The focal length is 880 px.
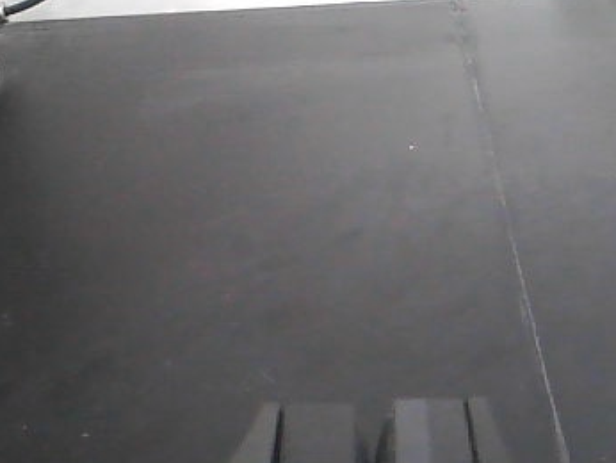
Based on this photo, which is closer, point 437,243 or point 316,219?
point 437,243

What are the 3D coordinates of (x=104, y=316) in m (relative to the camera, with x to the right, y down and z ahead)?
(-0.098, 0.041, 0.433)

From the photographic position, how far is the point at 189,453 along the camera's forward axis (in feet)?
1.14

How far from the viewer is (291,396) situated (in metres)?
0.37

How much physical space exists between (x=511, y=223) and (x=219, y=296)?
160mm

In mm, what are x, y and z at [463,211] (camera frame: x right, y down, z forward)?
(87, -11, 484)

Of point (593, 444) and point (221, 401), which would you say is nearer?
point (593, 444)

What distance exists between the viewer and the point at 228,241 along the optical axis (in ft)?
1.59

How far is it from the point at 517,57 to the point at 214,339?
0.39 metres

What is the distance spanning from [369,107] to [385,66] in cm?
8.1

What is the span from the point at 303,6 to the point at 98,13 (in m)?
0.20

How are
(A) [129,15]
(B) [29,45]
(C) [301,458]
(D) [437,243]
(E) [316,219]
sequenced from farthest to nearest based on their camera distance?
(A) [129,15] > (B) [29,45] > (E) [316,219] > (D) [437,243] > (C) [301,458]

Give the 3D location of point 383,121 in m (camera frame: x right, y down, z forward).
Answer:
(0.052, -0.075, 0.599)

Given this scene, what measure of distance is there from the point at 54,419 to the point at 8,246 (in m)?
0.16

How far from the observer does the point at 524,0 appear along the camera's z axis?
0.79 metres

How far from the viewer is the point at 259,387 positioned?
0.38 metres

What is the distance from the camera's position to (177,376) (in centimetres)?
38.7

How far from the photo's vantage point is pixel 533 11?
0.77 metres

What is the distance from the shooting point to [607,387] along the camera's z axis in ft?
1.15

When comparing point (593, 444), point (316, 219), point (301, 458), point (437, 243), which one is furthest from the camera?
point (316, 219)

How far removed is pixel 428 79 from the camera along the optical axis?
0.66 meters

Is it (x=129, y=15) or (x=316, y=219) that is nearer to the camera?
(x=316, y=219)

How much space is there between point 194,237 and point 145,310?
0.07m
